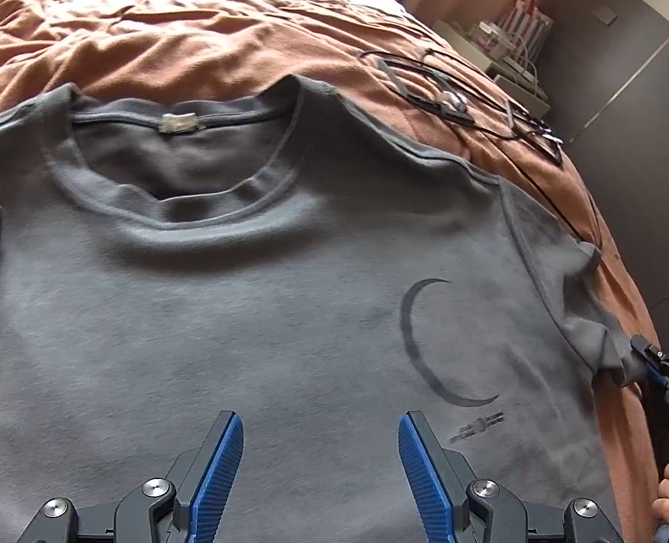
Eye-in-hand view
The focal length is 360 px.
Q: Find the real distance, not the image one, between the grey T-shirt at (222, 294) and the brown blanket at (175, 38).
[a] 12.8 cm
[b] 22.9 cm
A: b
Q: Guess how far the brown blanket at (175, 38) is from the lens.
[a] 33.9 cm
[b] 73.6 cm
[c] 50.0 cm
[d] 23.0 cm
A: d
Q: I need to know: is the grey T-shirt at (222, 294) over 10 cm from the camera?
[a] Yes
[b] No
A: a
